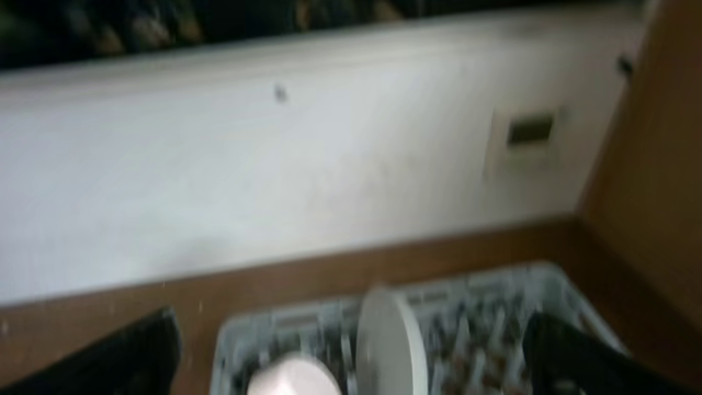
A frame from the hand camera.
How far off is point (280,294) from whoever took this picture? It's 25.2 in away.
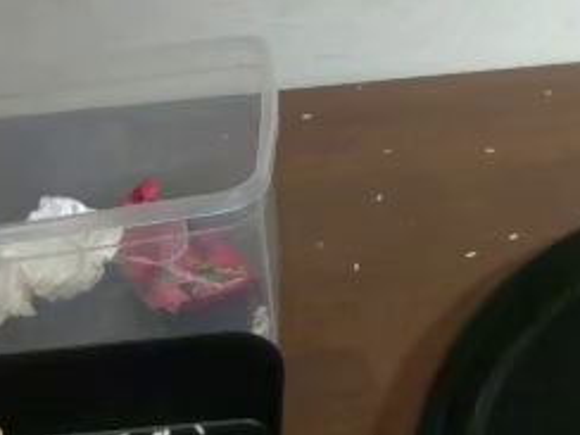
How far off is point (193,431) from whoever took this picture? It's 12.9 in away.
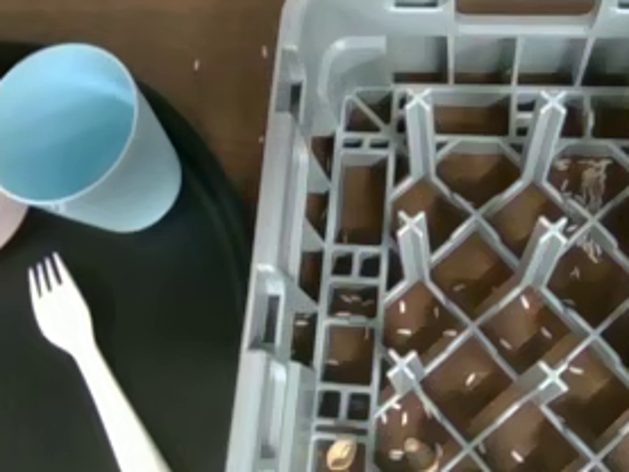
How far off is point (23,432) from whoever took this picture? It's 14.9 in away.
